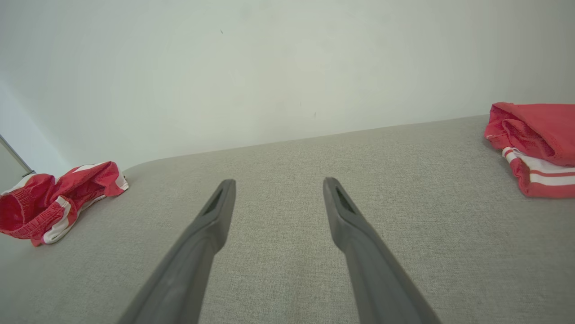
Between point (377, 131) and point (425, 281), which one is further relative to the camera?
point (377, 131)

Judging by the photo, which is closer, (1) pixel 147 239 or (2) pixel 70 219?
(1) pixel 147 239

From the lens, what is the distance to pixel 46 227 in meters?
0.352

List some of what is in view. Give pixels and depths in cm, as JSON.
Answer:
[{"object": "garment", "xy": [53, 202], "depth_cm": 36.7}, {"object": "jersey", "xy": [534, 144], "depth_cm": 22.6}]

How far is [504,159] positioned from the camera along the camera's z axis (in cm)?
25.3

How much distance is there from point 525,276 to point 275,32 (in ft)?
1.889

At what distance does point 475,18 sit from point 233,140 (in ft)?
2.082

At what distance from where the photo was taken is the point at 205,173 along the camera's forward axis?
0.409 meters

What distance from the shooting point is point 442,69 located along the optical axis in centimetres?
47.0

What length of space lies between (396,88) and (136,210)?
0.590 metres

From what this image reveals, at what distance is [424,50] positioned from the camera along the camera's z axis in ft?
1.505

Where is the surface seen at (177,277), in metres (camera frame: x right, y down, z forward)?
(-0.032, 0.029, 0.062)

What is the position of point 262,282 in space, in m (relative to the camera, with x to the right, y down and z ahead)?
(-0.024, 0.097, 0.203)

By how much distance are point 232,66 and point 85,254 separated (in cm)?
50.0

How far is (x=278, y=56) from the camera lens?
53.0 centimetres

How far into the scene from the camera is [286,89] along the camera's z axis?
567 mm

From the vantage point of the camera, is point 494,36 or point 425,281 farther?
point 494,36

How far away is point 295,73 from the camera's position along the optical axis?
0.541 metres
